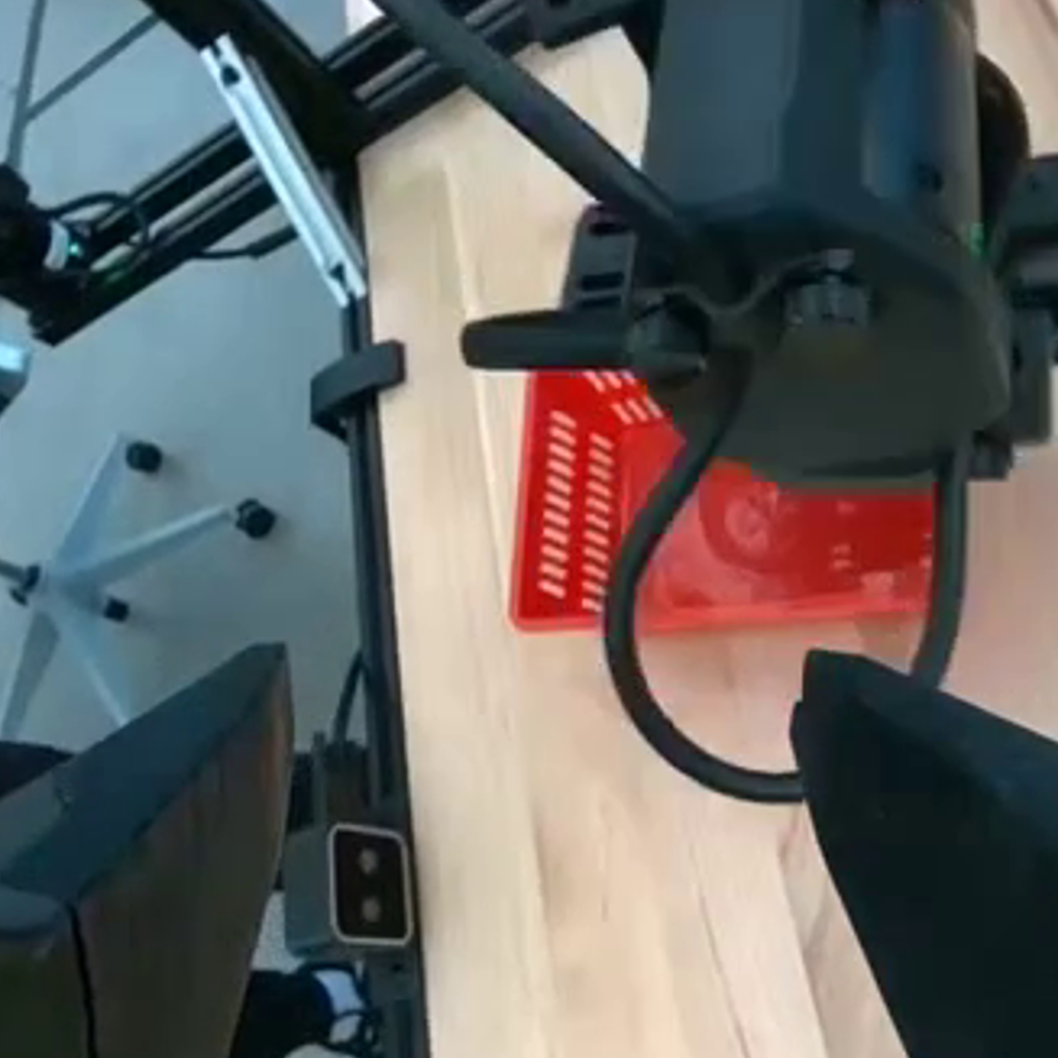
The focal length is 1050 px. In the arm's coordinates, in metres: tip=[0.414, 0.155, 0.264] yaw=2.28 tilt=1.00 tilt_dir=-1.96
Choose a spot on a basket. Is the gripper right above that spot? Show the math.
Basket: at (729, 529)
Going straight down, the gripper lands at: (1030, 920)
Offset right in the picture ≈ -0.071 m
Offset up in the picture ≈ 0.144 m
Picture right, in the arm's axes = (cos(yaw), sin(yaw)) = (cos(2.28), sin(2.28)) = (-0.651, 0.759)
Picture up, in the arm's axes = (-sin(yaw), cos(yaw)) = (-0.759, -0.651)
Move = offset right × picture right + offset up × picture up = -0.071 × (-0.651, 0.759) + 0.144 × (-0.759, -0.651) = (-0.063, -0.148) m
Target = tip + move = (0.414, 0.155) + (-0.063, -0.148) = (0.351, 0.007) m
Length of the move = √((-0.063)² + (-0.148)²) = 0.161 m
Lined up (within 0.02 m)? 0.161 ≥ 0.02, so no
